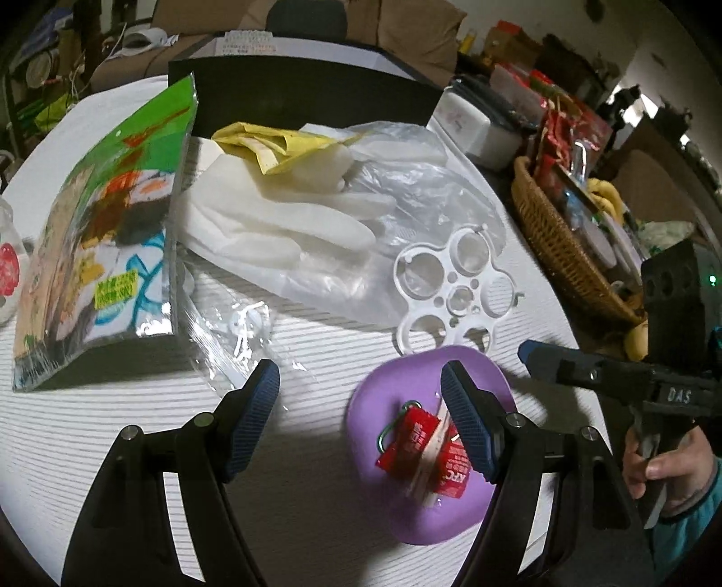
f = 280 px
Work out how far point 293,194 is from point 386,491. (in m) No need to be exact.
0.21 m
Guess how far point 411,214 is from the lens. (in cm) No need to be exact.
Maybe 20 cm.
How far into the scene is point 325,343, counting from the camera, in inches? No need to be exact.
7 in, roughly.
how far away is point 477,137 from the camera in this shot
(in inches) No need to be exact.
The camera is 15 in from point 477,137.
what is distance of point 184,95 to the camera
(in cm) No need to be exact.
It's roughly 19 cm from the lens.
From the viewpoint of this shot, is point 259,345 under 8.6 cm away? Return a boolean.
False
